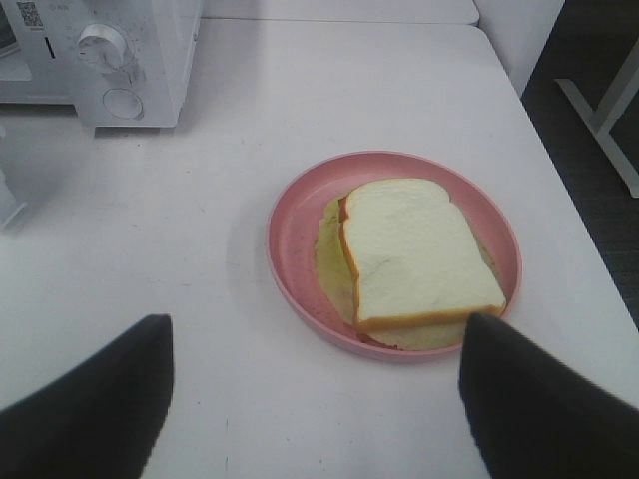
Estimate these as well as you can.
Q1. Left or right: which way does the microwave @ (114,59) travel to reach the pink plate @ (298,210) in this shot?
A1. Right

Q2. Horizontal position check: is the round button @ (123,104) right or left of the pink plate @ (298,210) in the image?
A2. Left

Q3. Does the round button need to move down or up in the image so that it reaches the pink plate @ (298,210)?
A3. Down

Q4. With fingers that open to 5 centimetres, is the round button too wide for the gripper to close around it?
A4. No

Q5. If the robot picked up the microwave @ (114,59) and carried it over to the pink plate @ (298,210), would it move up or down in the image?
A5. Down

